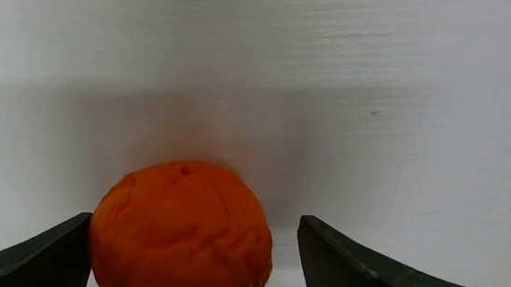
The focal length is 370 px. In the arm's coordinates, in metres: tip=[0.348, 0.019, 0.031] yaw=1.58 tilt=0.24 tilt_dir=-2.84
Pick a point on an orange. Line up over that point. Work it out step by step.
Orange: pixel (182, 240)
Spot straight below the gripper: (196, 222)
Error right in the picture ≈ -0.002 m
Error up in the picture ≈ 0.016 m (measured parallel to the ground, though from here the point appears below the landing spot)
Picture right, in the arm's axes = (cos(yaw), sin(yaw)) = (cos(1.58), sin(1.58)) = (-0.009, 1.000)
Picture up, in the arm's axes = (-sin(yaw), cos(yaw)) = (-1.000, -0.009)
Move = error right × picture right + error up × picture up = -0.002 × (-0.009, 1.000) + 0.016 × (-1.000, -0.009) = (-0.016, -0.002) m
Goal = tip + move = (0.348, 0.019) + (-0.016, -0.002) = (0.332, 0.017) m
Length of the move = √((-0.016)² + (-0.002)²) = 0.016 m
Lined up before the move (within 0.02 m)? 0.016 < 0.02, so yes
